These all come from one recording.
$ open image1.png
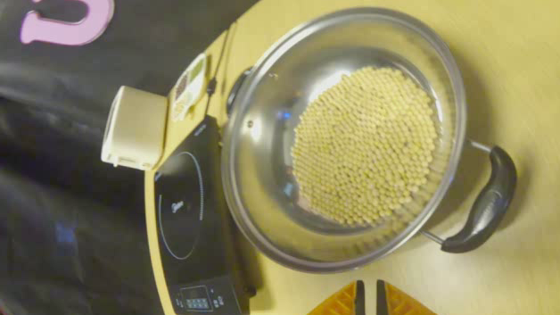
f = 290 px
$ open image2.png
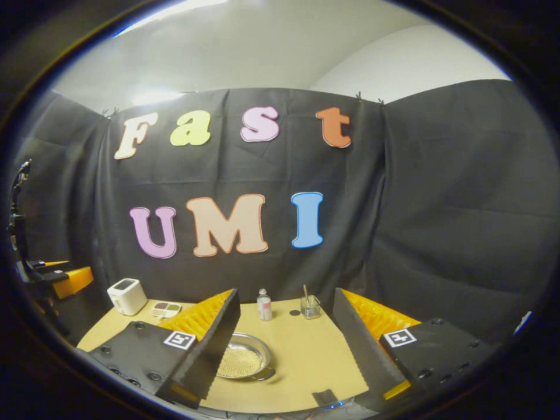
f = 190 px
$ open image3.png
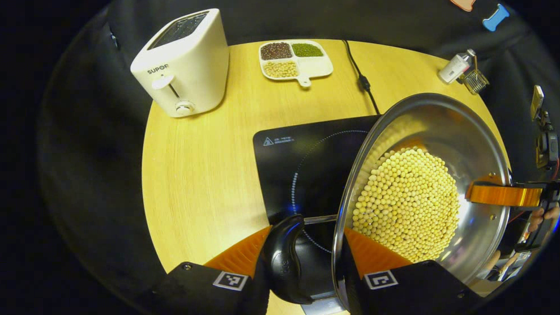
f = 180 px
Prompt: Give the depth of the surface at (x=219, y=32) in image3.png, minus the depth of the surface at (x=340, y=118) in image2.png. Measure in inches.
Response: -28.8

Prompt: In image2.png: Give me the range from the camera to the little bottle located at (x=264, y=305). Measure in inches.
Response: 28.6

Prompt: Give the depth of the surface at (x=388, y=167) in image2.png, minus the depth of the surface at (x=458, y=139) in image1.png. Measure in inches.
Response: 32.0

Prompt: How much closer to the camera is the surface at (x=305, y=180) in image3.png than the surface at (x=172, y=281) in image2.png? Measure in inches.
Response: 23.4

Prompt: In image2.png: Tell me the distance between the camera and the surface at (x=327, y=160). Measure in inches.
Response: 38.8

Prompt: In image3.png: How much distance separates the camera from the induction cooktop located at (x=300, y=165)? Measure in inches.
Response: 8.9

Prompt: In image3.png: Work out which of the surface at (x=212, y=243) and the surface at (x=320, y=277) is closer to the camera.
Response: surface at (x=320, y=277)

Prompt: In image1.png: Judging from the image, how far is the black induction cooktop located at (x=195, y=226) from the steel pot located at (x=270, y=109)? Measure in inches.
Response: 9.8

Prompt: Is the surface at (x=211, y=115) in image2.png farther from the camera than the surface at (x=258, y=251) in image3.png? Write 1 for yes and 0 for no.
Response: 1

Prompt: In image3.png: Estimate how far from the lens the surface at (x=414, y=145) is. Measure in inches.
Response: 8.0

